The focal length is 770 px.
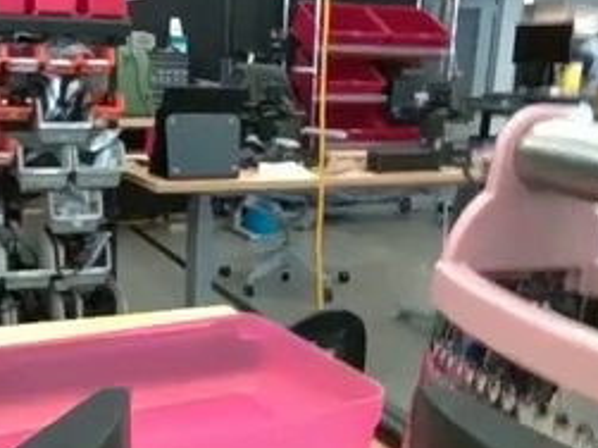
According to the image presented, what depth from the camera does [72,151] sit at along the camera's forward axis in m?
2.07

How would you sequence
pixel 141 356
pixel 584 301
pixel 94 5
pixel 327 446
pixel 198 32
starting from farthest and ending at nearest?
pixel 198 32
pixel 94 5
pixel 141 356
pixel 327 446
pixel 584 301

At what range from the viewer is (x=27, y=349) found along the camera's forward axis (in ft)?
1.81

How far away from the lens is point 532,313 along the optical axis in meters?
0.22

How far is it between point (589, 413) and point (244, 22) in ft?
16.09

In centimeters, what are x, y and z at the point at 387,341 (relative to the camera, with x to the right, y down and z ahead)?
(31.3, 43.7, 287.4)

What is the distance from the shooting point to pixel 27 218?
6.943ft

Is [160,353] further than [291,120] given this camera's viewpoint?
No

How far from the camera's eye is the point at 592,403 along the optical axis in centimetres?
20.1

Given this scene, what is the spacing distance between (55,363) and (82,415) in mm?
507

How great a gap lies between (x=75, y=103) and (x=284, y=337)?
1662mm

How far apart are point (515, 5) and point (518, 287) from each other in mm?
5166

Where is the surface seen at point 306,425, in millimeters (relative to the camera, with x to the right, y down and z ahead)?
(3, 122, 461)

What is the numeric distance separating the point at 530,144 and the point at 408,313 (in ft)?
9.91

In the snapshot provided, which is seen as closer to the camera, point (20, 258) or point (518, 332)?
point (518, 332)

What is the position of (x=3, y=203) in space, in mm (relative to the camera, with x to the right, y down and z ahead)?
(-834, -59, 2087)

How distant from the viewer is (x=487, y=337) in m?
0.23

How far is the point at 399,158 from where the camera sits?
2.64m

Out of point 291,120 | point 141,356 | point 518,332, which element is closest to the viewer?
point 518,332

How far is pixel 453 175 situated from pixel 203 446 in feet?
7.57

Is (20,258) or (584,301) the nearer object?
(584,301)

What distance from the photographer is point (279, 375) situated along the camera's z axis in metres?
0.61

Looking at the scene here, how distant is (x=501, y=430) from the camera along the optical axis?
0.297 feet
